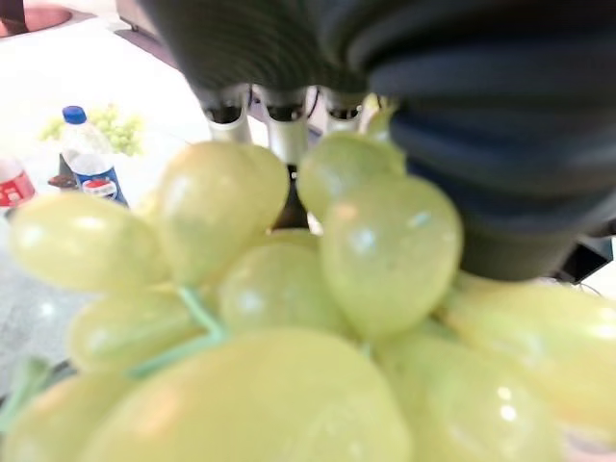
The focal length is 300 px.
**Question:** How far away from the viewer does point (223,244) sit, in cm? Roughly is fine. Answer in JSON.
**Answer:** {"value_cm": 7}

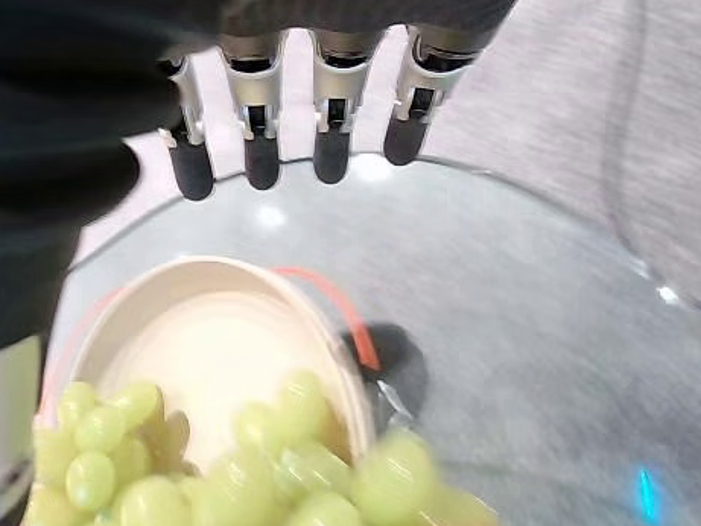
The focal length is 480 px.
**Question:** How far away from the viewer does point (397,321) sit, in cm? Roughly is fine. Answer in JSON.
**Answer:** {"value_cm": 63}

